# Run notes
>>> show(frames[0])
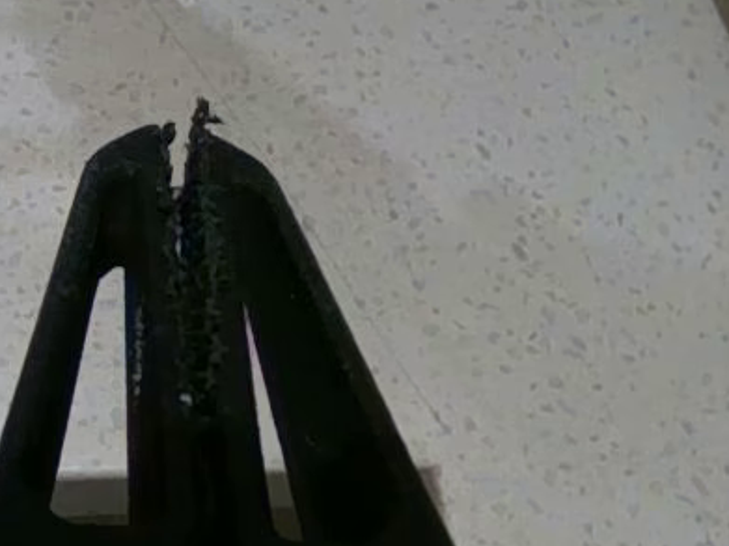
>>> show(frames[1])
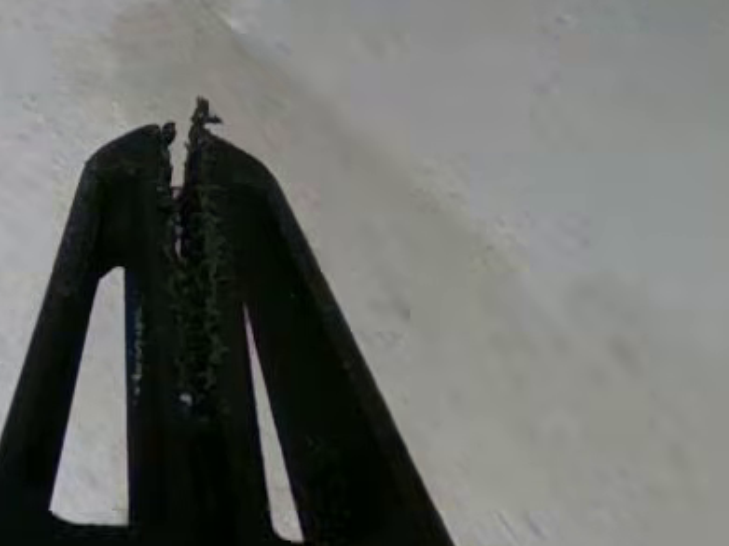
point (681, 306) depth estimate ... 351 millimeters
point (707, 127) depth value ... 381 millimeters
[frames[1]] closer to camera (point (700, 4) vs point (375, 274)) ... Point (375, 274)
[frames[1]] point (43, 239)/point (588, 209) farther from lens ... Point (588, 209)
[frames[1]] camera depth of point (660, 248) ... 357 millimeters
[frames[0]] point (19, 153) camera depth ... 307 millimeters
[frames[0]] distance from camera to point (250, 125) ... 333 millimeters
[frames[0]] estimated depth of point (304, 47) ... 350 millimeters
